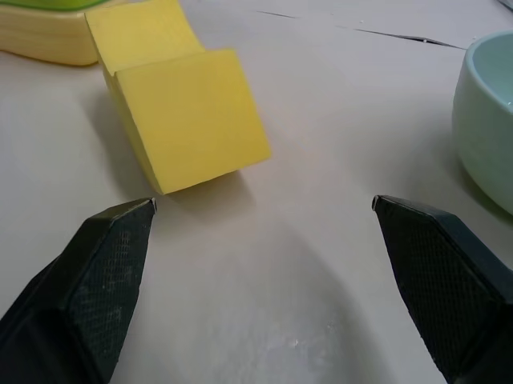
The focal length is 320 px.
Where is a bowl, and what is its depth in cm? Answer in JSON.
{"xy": [489, 112], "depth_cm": 12.3}
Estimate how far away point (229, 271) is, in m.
0.13
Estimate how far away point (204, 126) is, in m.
0.12
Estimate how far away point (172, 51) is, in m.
0.14
